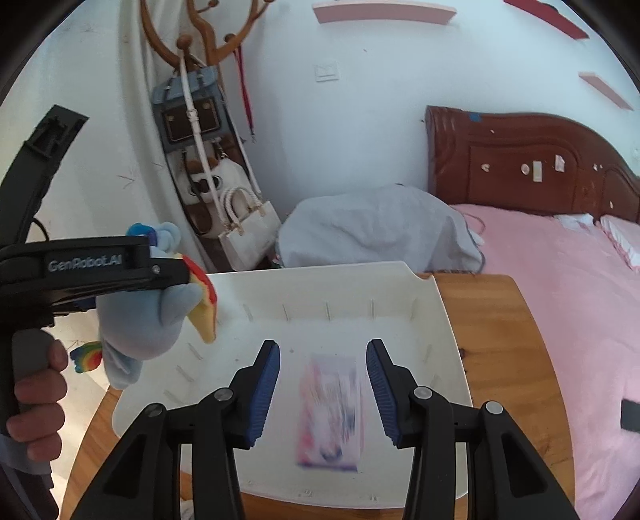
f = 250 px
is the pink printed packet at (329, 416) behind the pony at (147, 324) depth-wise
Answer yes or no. yes
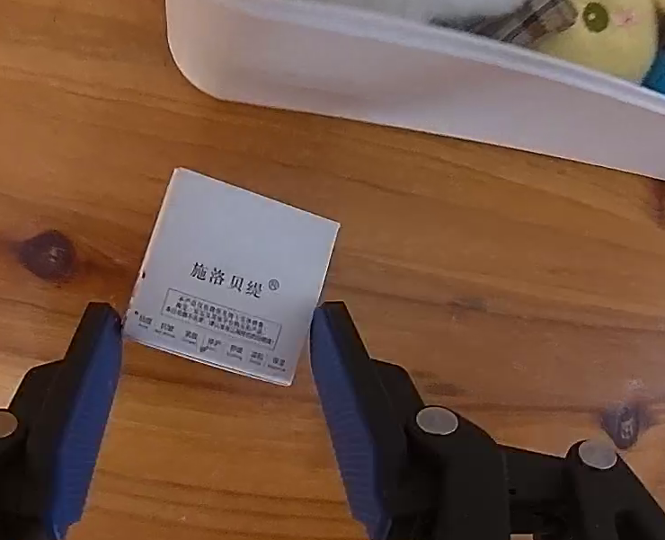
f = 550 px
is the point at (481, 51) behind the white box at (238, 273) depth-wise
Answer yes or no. no
